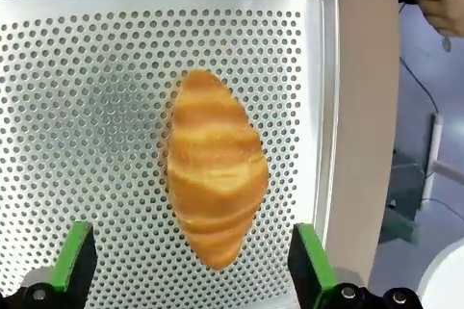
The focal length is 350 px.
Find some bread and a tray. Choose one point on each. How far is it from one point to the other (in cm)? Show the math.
Bread: at (216, 165), depth ≈ 20.9 cm
Tray: at (28, 87), depth ≈ 21.6 cm
Difference in the image plane ≈ 13.5 cm
Depth difference = 21.6 - 20.9 = 0.7 cm
Total distance = sqrt(difference in the image plane^2 + depth difference^2) = sqrt(13.5^2 + 0.7^2) = 13.5 cm
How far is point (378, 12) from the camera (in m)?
0.264
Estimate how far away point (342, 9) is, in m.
0.255
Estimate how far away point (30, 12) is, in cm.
20.5
